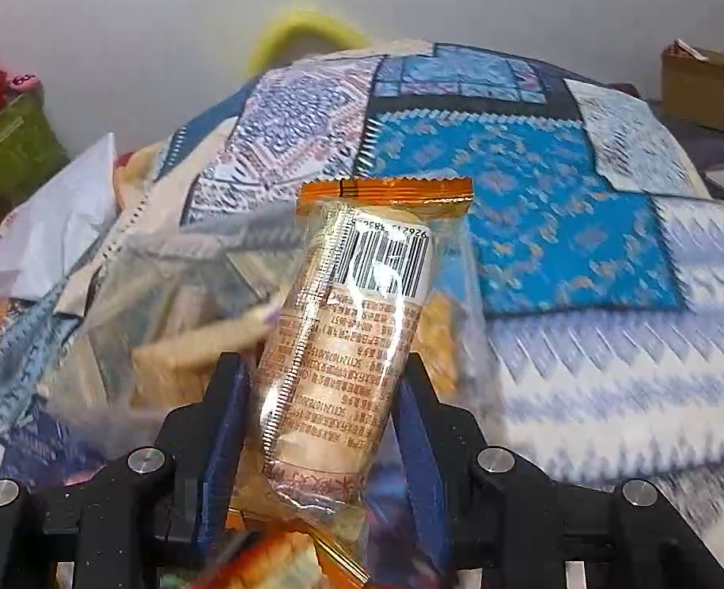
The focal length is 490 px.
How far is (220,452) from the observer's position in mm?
80

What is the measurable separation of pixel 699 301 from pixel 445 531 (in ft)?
0.987

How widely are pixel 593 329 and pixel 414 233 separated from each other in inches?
8.12

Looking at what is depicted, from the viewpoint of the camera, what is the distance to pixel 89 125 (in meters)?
1.475

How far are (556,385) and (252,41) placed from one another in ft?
4.354

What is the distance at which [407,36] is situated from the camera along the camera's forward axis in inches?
47.91

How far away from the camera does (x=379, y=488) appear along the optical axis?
24.4 centimetres

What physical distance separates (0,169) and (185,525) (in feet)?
5.427

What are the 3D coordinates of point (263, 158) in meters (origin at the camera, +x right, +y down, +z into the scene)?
(-0.102, -0.140, 0.487)

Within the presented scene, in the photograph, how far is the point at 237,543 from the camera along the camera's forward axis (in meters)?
0.216

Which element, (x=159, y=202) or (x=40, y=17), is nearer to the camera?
(x=159, y=202)

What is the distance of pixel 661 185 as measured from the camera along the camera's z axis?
1.266ft

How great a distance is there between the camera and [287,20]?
1.201m

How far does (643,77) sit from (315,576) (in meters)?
1.550

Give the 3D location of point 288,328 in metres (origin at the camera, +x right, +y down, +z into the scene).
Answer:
(-0.018, 0.008, 0.119)

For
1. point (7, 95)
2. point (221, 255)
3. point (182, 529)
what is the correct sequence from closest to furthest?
point (182, 529) → point (221, 255) → point (7, 95)

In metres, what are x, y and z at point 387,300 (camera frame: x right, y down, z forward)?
(0.006, 0.001, 0.118)

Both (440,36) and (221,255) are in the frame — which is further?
(440,36)

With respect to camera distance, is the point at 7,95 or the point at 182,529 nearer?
the point at 182,529

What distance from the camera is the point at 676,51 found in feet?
3.039

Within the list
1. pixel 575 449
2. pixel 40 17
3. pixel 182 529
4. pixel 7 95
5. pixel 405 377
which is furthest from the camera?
pixel 7 95

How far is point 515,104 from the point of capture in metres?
0.470

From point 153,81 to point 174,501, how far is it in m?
1.597
